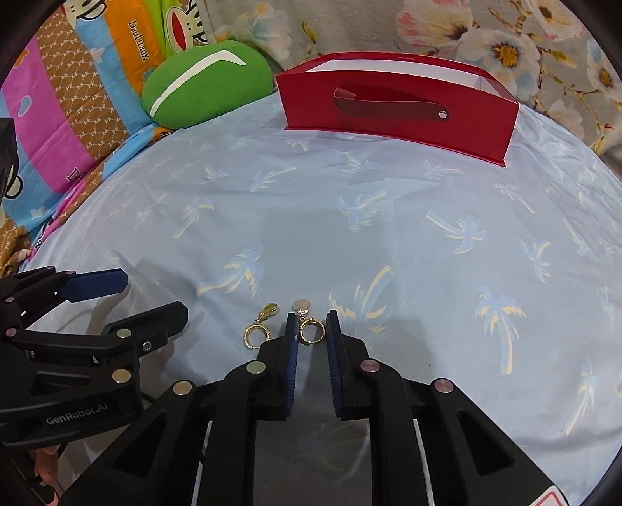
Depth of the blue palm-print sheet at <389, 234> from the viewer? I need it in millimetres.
approximately 165 millimetres
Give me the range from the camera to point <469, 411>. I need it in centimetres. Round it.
approximately 5 centimetres
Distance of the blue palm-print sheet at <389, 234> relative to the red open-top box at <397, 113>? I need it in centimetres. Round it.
approximately 18 centimetres
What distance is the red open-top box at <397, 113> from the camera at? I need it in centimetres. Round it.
approximately 24 centimetres
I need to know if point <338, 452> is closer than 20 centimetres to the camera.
yep
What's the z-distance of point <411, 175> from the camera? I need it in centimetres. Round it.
approximately 21 centimetres
